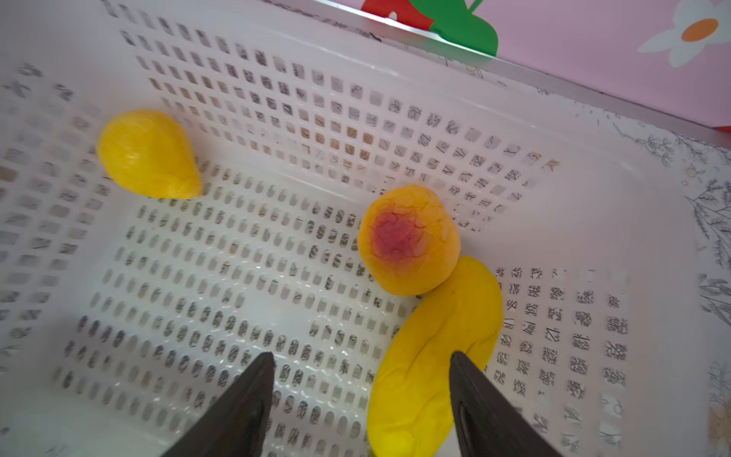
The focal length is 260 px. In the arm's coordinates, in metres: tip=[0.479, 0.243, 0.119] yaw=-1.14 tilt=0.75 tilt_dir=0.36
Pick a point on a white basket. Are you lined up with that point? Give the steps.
White basket: pixel (277, 79)
Going straight down, the gripper lands at: (350, 335)
Error right in the picture ≈ -0.043 m
Error up in the picture ≈ 0.133 m
Picture right, in the arm's axes = (cos(yaw), sin(yaw)) = (cos(-1.14), sin(-1.14)) = (0.418, -0.909)
Picture up, in the arm's axes = (-sin(yaw), cos(yaw)) = (0.909, 0.418)
Move = error right × picture right + error up × picture up = -0.043 × (0.418, -0.909) + 0.133 × (0.909, 0.418) = (0.103, 0.095) m
New position = tip + move = (0.479, 0.243) + (0.103, 0.095) = (0.582, 0.338) m
Distance to move = √(0.103² + 0.095²) = 0.140 m
Lined up (within 0.02 m)? 0.140 ≥ 0.02, so no
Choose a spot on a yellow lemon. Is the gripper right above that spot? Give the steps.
Yellow lemon: pixel (146, 154)
Going straight down, the gripper lands at: (350, 335)
Error right in the picture ≈ -0.127 m
Error up in the picture ≈ 0.105 m
Picture right, in the arm's axes = (cos(yaw), sin(yaw)) = (cos(-1.14), sin(-1.14)) = (0.418, -0.909)
Picture up, in the arm's axes = (-sin(yaw), cos(yaw)) = (0.909, 0.418)
Move = error right × picture right + error up × picture up = -0.127 × (0.418, -0.909) + 0.105 × (0.909, 0.418) = (0.042, 0.159) m
New position = tip + move = (0.479, 0.243) + (0.042, 0.159) = (0.521, 0.402) m
Distance to move = √(0.042² + 0.159²) = 0.164 m
Lined up (within 0.02 m)? 0.164 ≥ 0.02, so no
